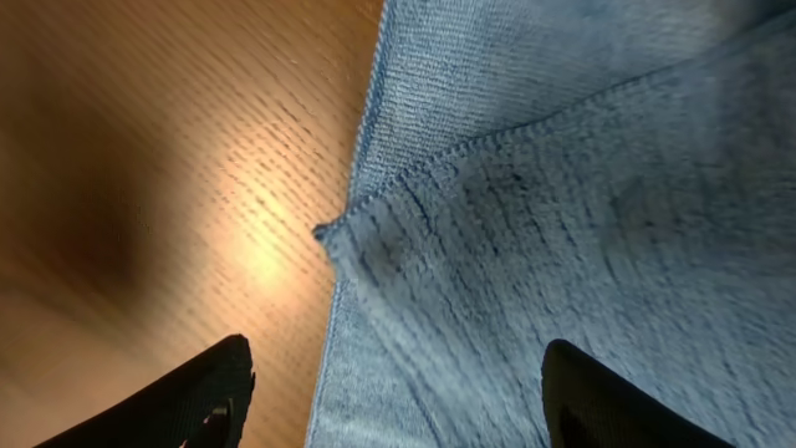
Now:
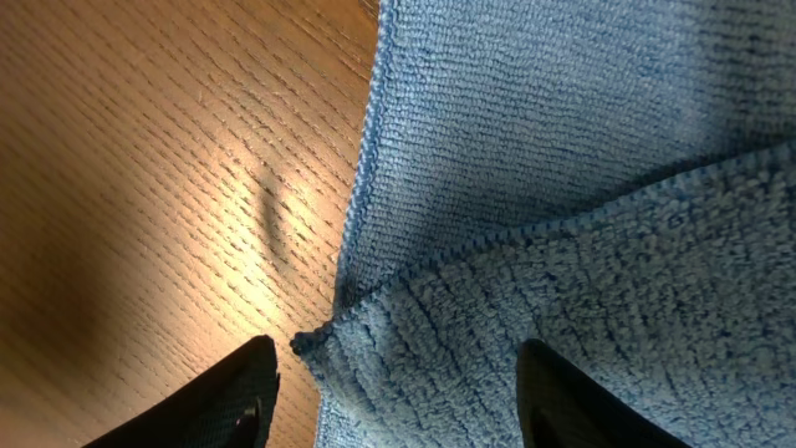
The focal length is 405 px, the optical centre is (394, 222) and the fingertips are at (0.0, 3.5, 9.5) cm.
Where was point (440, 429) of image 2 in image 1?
[430, 302]
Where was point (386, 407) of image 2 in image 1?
[387, 282]
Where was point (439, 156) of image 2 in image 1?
[432, 85]
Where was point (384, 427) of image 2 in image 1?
[385, 300]
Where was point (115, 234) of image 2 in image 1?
[162, 157]
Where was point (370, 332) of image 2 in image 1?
[375, 221]
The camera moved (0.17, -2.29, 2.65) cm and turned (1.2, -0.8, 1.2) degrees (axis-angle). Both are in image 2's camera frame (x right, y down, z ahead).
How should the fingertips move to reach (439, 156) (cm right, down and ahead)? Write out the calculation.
In image 1: (432, 85)
Lens distortion: small
With the camera's turn undone = (432, 85) rotated by (-1.2, 0.8, -1.2) degrees = (435, 93)
Parallax in y = 93 - 156 = -63 px
Pixels from centre = 93 - 222 = -129 px
Depth = (focal length · move down - pixels from centre · move ahead) / parallax = (405 · (-2.29) - (-129) · 2.65) / (-63) = (-927.45 - (-341.85)) / (-63) = -585.6 / (-63) = 9.3 cm
Right of the camera = (x - centre x) · depth / focal length = (439 - 394) · 9.3 / 405 = 1.0 cm
Down from the camera = (y - centre y) · depth / focal length = (156 - 222) · 9.3 / 405 = -1.5 cm
Offset = (right, down, depth) - fingertips = (1.0, -1.5, 9.3) - (0.0, 3.5, 9.5) = (1.0, -5.0, -0.2) cm
Would the fingertips close on that exact spot? no
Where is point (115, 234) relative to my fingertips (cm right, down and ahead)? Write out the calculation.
In image 1: (162, 157)
Lens distortion: small
With the camera's turn undone = (162, 157) rotated by (-1.2, 0.8, -1.2) degrees = (169, 171)
Parallax in y = 171 - 234 = -63 px
Pixels from centre = 171 - 222 = -51 px
Depth = (focal length · move down - pixels from centre · move ahead) / parallax = (405 · (-2.29) - (-51) · 2.65) / (-63) = (-927.45 - (-135.15)) / (-63) = -792.3 / (-63) = 12.6 cm
Right of the camera = (x - centre x) · depth / focal length = (115 - 394) · 12.6 / 405 = -8.7 cm
Down from the camera = (y - centre y) · depth / focal length = (234 - 222) · 12.6 / 405 = 0.4 cm
Offset = (right, down, depth) - fingertips = (-8.7, 0.4, 12.6) - (0.0, 3.5, 9.5) = (-8.7, -3.1, 3.1) cm
Would the fingertips close on that exact spot? no
